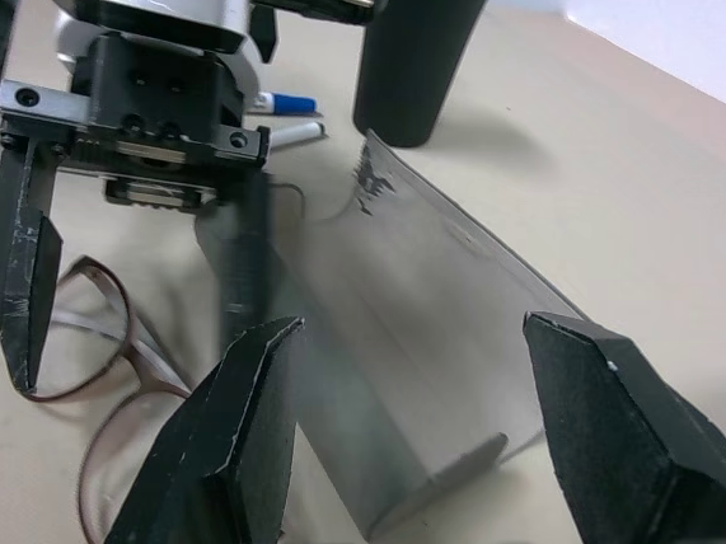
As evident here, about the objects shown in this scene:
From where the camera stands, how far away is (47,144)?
0.451 ft

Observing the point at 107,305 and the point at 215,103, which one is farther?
the point at 107,305

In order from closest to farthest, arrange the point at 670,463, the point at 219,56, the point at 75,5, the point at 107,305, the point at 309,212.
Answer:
the point at 670,463 < the point at 75,5 < the point at 219,56 < the point at 107,305 < the point at 309,212

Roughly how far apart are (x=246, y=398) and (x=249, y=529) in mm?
17

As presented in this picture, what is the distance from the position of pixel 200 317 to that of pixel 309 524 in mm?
91

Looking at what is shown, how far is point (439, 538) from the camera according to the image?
5.95 inches

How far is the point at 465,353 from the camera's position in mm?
214

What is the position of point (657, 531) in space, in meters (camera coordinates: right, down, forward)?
(0.038, 0.034, 0.063)

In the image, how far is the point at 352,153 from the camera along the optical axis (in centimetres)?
32.3

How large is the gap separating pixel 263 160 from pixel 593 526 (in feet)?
0.422

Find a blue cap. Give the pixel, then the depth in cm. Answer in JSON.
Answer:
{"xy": [290, 102], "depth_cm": 33.7}

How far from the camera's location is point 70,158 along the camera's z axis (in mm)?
148

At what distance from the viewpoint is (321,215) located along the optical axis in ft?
0.869

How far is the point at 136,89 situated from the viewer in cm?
13.4

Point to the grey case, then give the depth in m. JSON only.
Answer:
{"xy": [389, 357], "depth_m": 0.202}

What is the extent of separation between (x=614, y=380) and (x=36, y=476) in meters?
0.158

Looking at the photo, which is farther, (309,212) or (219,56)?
(309,212)

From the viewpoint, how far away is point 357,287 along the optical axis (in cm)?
23.0

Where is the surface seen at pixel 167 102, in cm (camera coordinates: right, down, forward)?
(-5.5, -4.8, 13.8)
